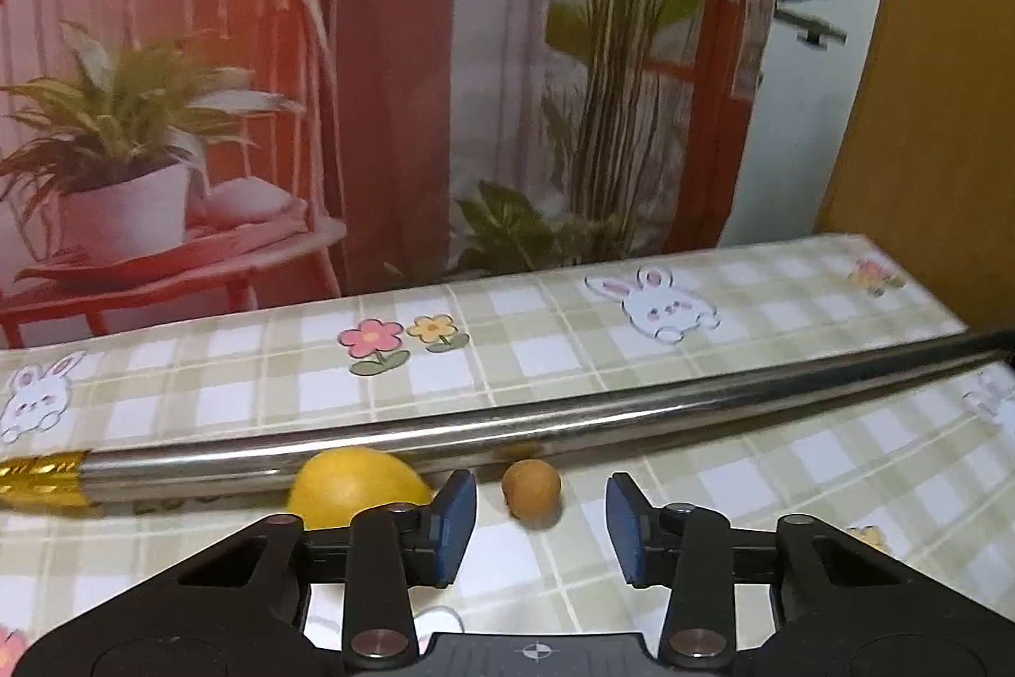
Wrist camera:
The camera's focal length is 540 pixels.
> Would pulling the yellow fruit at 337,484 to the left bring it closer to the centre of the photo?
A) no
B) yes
A) no
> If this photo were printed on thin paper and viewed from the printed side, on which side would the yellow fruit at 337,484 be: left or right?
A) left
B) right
A) left
